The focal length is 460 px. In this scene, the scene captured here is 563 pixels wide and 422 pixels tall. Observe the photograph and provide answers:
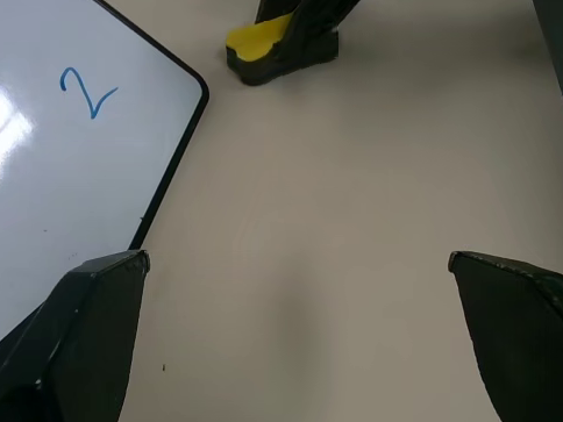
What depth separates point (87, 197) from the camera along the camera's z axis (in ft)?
0.658

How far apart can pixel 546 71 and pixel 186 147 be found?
0.770 ft

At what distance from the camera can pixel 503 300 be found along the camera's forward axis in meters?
0.085

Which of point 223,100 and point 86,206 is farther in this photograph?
point 223,100

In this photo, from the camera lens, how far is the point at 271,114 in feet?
0.909

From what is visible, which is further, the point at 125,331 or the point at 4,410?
the point at 125,331

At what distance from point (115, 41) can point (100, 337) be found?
205 millimetres

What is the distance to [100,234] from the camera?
0.656ft

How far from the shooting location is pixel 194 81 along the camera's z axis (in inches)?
10.93

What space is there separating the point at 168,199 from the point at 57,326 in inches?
7.22

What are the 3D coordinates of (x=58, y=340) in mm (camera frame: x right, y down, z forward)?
(-30, 18, 61)

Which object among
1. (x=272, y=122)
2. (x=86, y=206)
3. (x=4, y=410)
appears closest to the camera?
(x=4, y=410)

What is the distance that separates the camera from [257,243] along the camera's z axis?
22.6 cm

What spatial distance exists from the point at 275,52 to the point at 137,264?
0.200m

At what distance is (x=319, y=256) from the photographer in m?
0.222

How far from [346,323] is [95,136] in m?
0.143

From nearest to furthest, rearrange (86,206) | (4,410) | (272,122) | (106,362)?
(4,410) < (106,362) < (86,206) < (272,122)

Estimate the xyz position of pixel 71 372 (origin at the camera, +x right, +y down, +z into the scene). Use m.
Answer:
(-0.029, 0.023, 0.062)

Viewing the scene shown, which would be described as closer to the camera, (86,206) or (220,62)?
(86,206)

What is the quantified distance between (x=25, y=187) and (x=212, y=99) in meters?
0.134

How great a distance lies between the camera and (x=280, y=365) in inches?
7.50

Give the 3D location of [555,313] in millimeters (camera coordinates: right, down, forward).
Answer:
(42, 16, 70)

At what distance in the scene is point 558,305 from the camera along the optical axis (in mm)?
71
